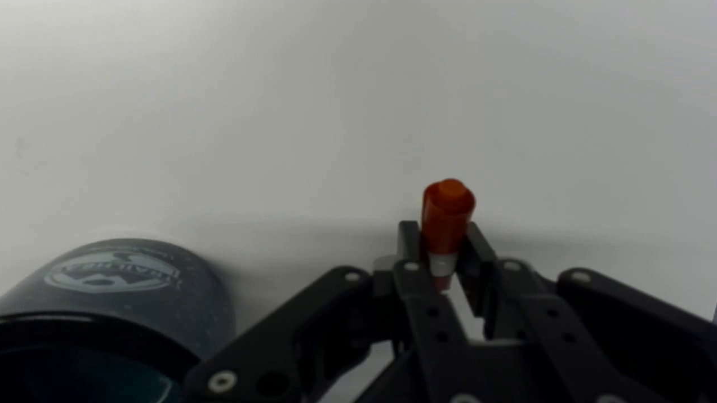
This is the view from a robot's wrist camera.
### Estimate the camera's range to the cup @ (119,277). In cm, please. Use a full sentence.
The depth of the cup @ (119,277) is 14.1 cm.

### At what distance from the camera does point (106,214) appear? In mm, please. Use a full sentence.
Looking through the camera, point (106,214) is about 188 mm away.

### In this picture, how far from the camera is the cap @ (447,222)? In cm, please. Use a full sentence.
Seen from the camera, the cap @ (447,222) lies at a depth of 14.3 cm.

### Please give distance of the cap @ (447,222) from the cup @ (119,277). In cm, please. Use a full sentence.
From the cap @ (447,222) to the cup @ (119,277) it is 11.4 cm.

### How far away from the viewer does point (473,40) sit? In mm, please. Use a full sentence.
The depth of point (473,40) is 219 mm.

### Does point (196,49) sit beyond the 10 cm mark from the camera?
yes

